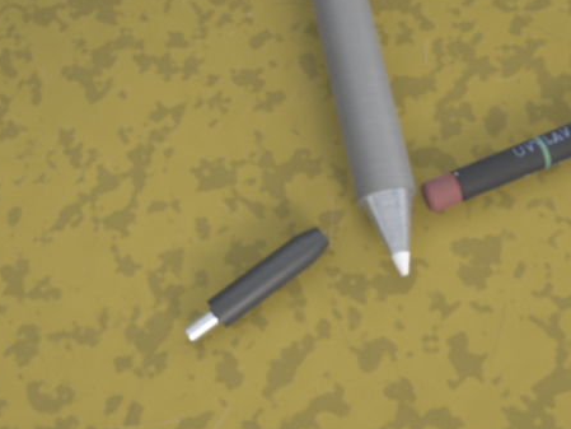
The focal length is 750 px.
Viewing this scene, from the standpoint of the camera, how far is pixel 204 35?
26.0cm

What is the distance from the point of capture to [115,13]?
0.267 metres

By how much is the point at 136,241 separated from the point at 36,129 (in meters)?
0.057

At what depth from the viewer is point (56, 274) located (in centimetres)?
24.0

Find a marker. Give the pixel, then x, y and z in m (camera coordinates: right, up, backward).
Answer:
(360, 88), at (0.022, 0.038, -0.227)

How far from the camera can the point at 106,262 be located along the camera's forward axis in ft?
0.784

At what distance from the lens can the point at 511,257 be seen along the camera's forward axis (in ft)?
0.734

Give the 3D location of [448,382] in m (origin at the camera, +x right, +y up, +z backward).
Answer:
(0.047, -0.048, -0.215)

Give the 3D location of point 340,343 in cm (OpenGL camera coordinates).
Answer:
(1.6, -3.8, -22.2)

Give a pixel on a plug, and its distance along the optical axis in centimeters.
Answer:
(260, 281), 22.0 centimeters

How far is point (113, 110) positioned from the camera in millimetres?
255

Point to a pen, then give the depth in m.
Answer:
(569, 140), 0.222 m

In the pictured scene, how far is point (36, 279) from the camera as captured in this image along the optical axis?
0.788 ft

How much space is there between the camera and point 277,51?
254 millimetres
